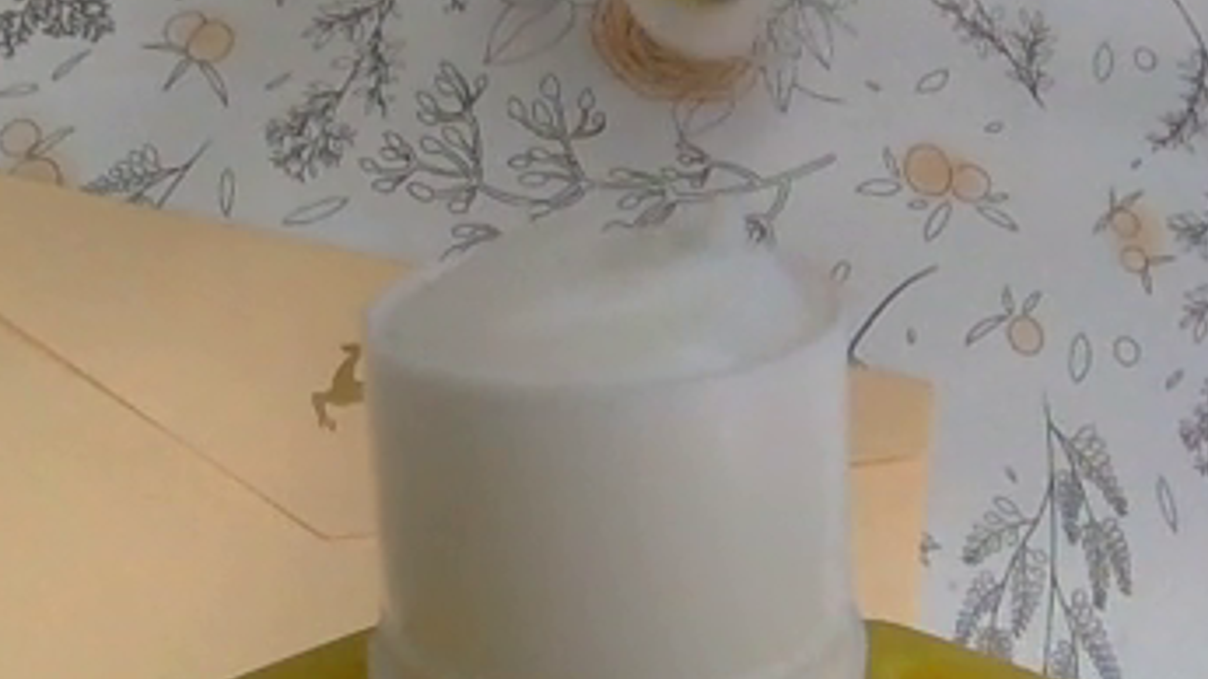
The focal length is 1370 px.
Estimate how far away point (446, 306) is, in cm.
6.4
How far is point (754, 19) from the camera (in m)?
0.318
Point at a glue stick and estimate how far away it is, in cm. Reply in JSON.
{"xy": [618, 642], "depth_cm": 5.9}
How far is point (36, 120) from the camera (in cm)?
28.2
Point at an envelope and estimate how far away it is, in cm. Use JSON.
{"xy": [36, 484], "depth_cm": 24.5}
